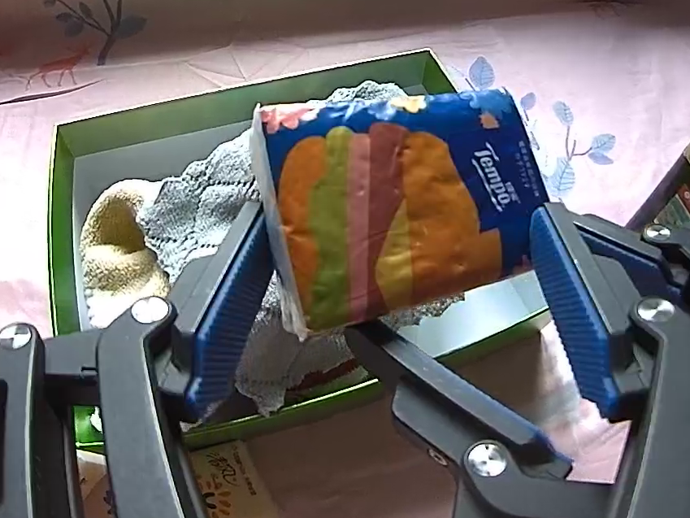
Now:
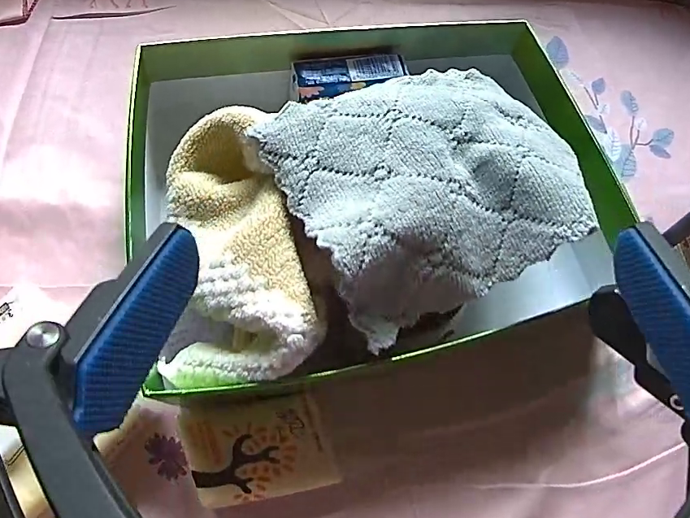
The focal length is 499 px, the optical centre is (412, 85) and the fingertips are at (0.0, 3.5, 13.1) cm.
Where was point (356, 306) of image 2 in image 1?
[239, 374]
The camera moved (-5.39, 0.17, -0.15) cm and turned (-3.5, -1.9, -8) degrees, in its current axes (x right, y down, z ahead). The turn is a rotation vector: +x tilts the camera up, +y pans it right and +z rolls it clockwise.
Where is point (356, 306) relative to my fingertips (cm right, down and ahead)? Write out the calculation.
Same point in image 1: (239, 374)
Lens distortion: too large to triangulate
Depth by eye ~ 18.2 cm
Right of the camera ~ -2.2 cm
Down from the camera ~ 8.7 cm
From the fingertips = (right, down, depth) - fingertips = (-2.2, 8.7, 18.2) - (0.0, 3.5, 13.1) = (-2.2, 5.2, 5.1) cm
Is that point where the fingertips would close? no
